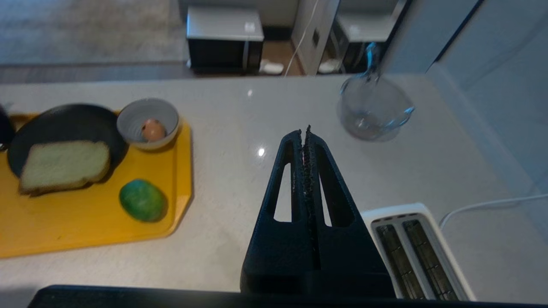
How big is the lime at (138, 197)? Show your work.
Real size ≈ 8.2 cm
Endpoints: (123, 187), (163, 215)
Apparent size = √((163 − 123)² + (215 − 187)²) = 49 px
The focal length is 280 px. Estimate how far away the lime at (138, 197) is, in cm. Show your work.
Distance from the camera = focal length × real size / apparent size = 280 × 8.2 / 49 = 46.9 cm
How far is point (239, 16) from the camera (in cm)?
201.4
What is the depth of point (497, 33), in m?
0.68
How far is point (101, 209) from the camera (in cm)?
49.3
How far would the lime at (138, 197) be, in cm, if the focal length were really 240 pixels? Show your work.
Distance from the camera = focal length × real size / apparent size = 240 × 8.2 / 49 = 40.2 cm
